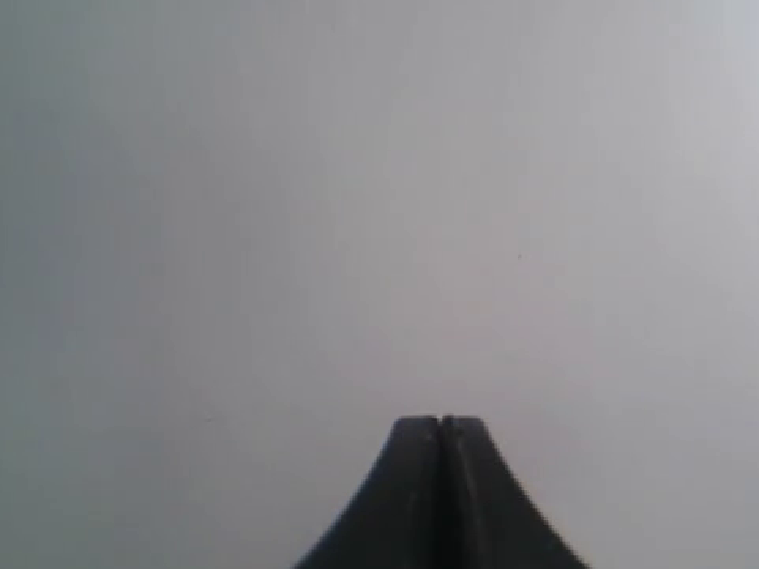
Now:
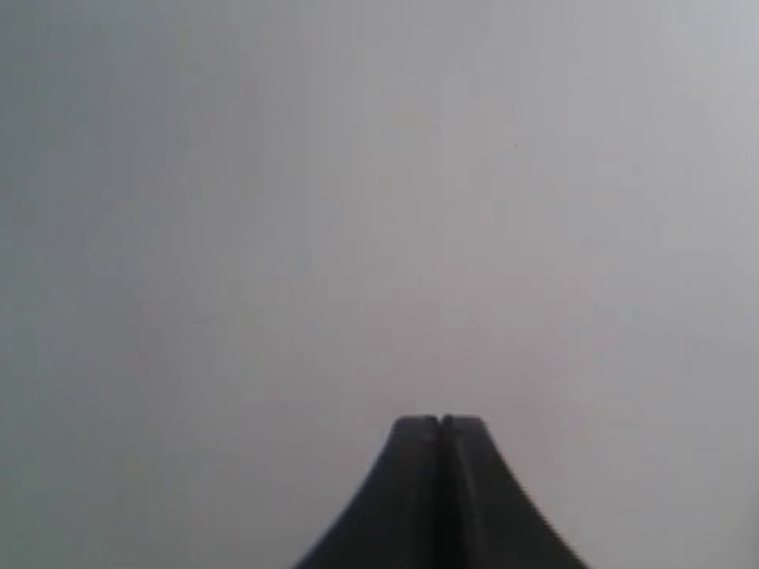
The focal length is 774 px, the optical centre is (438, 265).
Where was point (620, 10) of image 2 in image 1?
[625, 131]
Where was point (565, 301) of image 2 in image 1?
[565, 409]
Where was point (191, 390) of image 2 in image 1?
[191, 487]
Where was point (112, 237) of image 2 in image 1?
[127, 333]
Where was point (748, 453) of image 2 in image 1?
out of view
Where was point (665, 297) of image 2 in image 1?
[664, 408]
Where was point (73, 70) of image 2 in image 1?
[105, 174]
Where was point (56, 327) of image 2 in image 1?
[65, 419]
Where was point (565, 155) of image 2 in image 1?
[569, 266]
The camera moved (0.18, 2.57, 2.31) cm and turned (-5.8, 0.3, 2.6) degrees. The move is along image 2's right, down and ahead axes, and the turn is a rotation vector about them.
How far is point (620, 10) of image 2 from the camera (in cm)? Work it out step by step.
Match in image 1: (625, 131)
Lens distortion: small
With the camera's turn undone = (625, 131) rotated by (5.8, -0.3, -2.6) degrees = (617, 40)
Disparity in y = 40 − 10 = 30 px
Pixels from centre = 40 − 265 = -225 px
Depth = (focal length × move down − pixels from centre × move ahead) / disparity = (774 × 2.57 − (-225) × 2.31) / 30 = (1989.18 − (-519.75)) / 30 = 2508.93 / 30 = 83.6 cm
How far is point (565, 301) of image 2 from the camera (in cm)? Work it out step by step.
Match in image 1: (565, 409)
Lens distortion: small
With the camera's turn undone = (565, 409) rotated by (5.8, -0.3, -2.6) degrees = (564, 323)
Disparity in y = 323 − 301 = 22 px
Pixels from centre = 323 − 265 = 58 px
Depth = (focal length × move down − pixels from centre × move ahead) / disparity = (774 × 2.57 − 58 × 2.31) / 22 = (1989.18 − 133.98) / 22 = 1855.2 / 22 = 84.3 cm
